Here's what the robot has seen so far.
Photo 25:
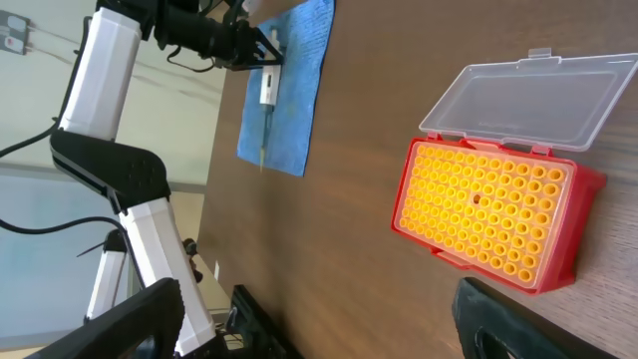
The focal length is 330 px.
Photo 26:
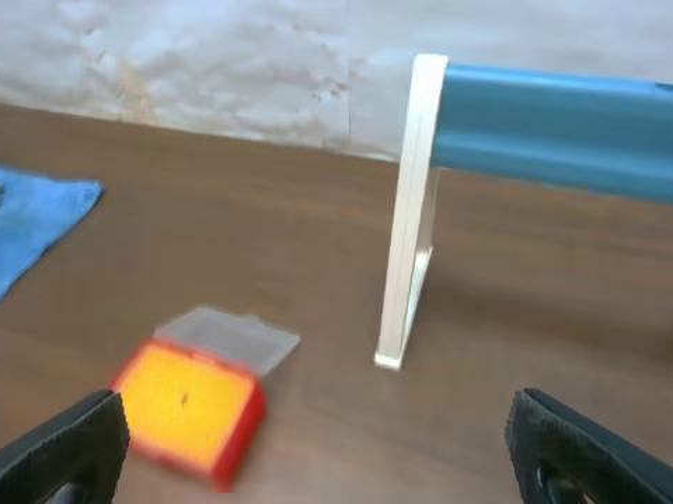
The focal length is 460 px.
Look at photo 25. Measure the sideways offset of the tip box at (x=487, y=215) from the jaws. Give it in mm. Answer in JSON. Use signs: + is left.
{"left_mm": -115}
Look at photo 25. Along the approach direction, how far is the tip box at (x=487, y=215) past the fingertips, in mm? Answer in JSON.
{"result_mm": 115}
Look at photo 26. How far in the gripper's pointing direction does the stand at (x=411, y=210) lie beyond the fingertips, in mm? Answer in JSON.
{"result_mm": 254}
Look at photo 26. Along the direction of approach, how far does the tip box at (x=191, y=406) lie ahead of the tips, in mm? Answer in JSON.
{"result_mm": 200}
